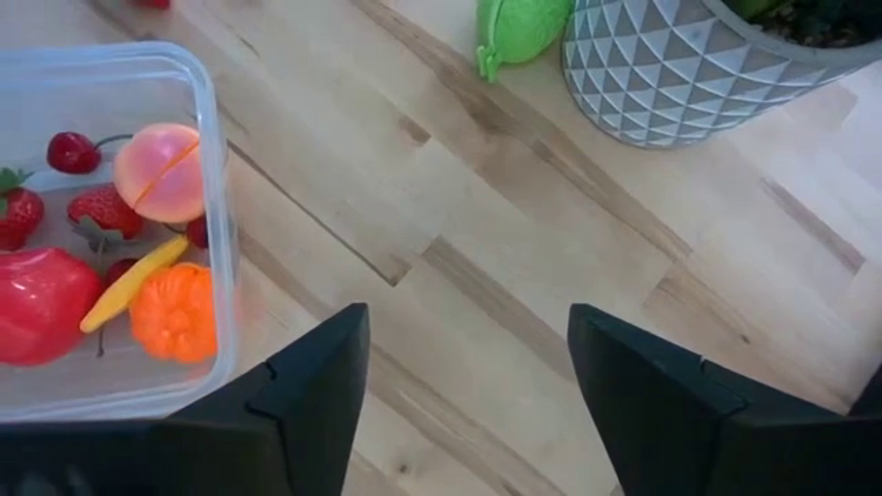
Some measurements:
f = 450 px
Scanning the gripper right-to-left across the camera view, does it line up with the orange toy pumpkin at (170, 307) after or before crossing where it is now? after
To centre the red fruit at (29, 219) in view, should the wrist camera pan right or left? left
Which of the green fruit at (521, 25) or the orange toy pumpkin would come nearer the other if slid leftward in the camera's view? the green fruit
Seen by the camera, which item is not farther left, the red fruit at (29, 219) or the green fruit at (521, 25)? the green fruit
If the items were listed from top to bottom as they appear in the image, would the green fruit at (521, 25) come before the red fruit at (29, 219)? yes
